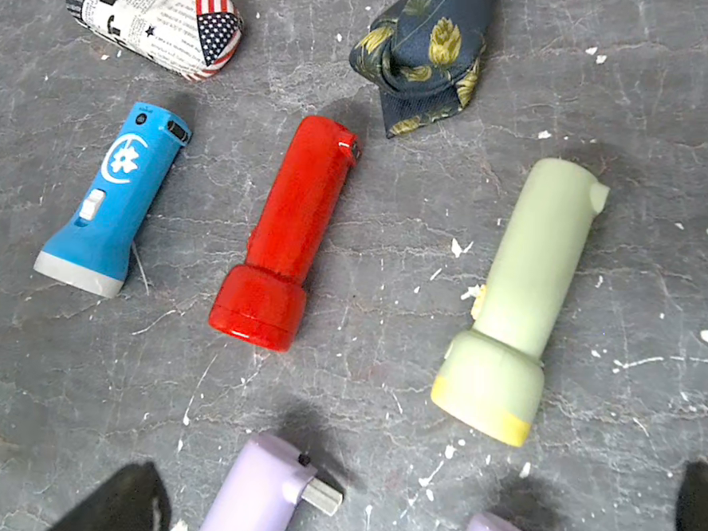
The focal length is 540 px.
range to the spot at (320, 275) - 31.5 cm.
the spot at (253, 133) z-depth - 35.5 cm.
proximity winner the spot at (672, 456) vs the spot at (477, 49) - The spot at (672, 456).
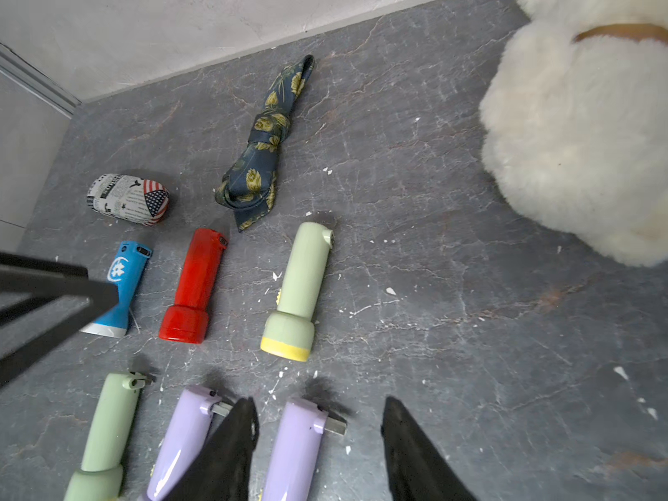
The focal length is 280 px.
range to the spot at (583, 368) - 20.5 cm.
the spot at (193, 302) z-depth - 29.5 cm.
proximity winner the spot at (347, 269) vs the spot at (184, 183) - The spot at (347, 269).
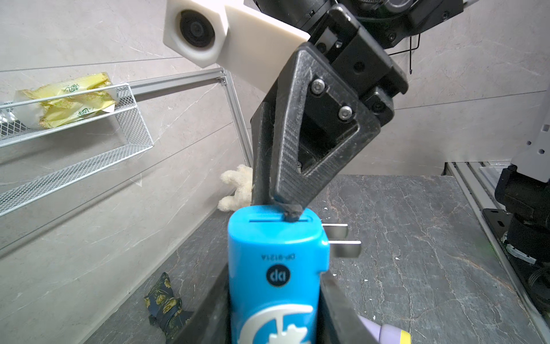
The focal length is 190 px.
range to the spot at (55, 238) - 38.4 cm.
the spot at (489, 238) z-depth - 37.6 cm.
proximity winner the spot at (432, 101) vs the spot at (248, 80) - The spot at (248, 80).
